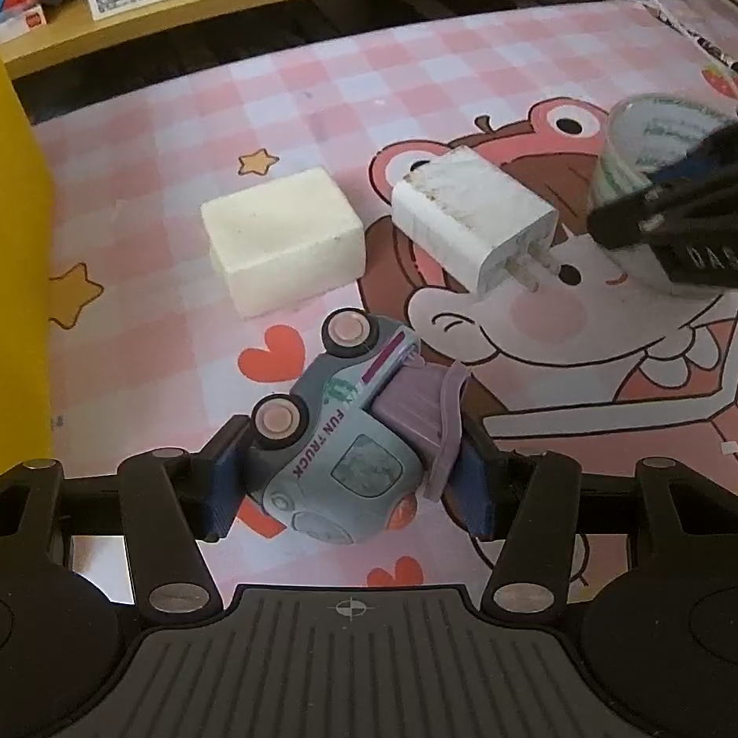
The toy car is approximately 4.4 centimeters in width.
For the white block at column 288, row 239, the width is 5.3 centimeters.
